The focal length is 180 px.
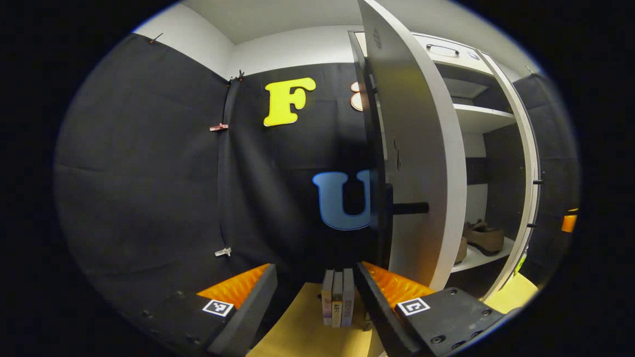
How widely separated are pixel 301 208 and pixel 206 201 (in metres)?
0.474

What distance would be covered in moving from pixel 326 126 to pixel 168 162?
749 mm

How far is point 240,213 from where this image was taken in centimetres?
83.1

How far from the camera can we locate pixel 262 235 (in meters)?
0.845

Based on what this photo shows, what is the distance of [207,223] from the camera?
700mm

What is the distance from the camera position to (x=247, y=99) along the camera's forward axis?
867mm

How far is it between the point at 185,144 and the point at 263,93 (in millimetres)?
534

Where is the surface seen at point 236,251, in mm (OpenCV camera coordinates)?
(-440, 451, 812)

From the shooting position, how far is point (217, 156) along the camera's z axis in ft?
2.645

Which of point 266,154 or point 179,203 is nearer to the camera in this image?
point 179,203

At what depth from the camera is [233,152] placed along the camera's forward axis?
33.08 inches

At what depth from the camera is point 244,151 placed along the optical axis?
0.842m

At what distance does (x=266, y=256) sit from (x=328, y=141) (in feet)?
2.493

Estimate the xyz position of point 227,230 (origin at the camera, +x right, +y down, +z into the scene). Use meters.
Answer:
(-0.469, 0.308, 0.800)

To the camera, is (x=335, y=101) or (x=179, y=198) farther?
(x=335, y=101)

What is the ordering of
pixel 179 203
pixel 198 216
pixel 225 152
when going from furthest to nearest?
pixel 225 152 > pixel 198 216 > pixel 179 203

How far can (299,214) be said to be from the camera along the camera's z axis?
84.9cm

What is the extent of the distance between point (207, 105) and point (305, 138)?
572mm

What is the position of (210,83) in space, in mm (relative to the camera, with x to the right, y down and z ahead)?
(-583, -602, 700)

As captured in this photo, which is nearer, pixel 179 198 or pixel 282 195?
pixel 179 198

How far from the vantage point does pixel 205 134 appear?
723 millimetres

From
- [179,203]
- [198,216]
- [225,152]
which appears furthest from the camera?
[225,152]

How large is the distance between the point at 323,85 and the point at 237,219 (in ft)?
3.081
